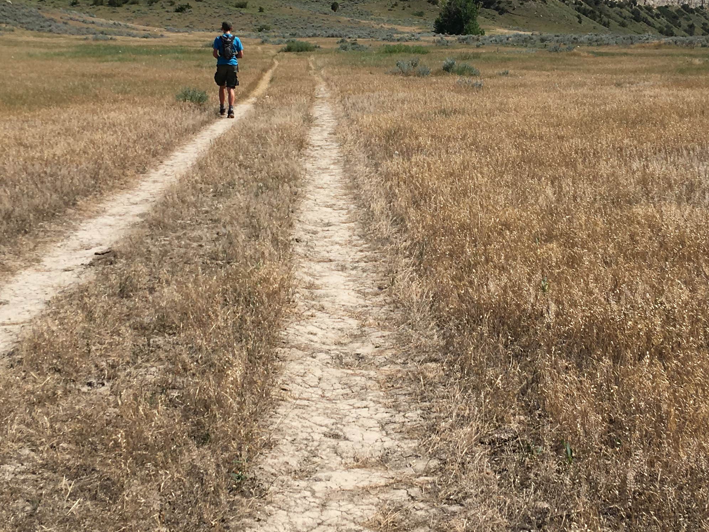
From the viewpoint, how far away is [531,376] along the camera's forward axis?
5420 millimetres

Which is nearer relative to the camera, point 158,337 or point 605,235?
point 158,337

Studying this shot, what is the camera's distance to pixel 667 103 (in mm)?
23046

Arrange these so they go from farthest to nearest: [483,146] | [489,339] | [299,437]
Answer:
[483,146] → [489,339] → [299,437]

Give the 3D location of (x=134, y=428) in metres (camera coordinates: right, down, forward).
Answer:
(-1.35, 0.97, 4.83)

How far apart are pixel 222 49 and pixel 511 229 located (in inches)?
551

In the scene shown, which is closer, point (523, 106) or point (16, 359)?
point (16, 359)

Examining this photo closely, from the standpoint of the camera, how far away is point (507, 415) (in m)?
4.93

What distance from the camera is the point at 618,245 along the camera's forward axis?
26.5 feet

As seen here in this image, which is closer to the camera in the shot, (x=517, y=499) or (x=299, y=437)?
(x=517, y=499)

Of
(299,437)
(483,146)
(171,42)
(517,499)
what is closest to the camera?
(517,499)

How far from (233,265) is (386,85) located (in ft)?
74.8

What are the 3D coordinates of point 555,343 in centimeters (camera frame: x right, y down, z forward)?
(158, 59, 580)

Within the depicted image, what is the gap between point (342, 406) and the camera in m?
5.32

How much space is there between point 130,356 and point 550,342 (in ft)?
10.8

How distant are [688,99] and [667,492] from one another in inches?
935

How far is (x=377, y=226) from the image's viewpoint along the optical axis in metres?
9.65

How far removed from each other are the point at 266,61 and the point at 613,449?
1806 inches

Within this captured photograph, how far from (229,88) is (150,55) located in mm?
34226

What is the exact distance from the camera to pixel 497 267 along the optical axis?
7444 millimetres

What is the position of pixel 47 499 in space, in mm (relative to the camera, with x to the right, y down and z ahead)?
(-1647, 1226, 4295)

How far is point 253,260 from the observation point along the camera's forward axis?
8055mm

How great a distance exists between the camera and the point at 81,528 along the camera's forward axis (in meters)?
4.01
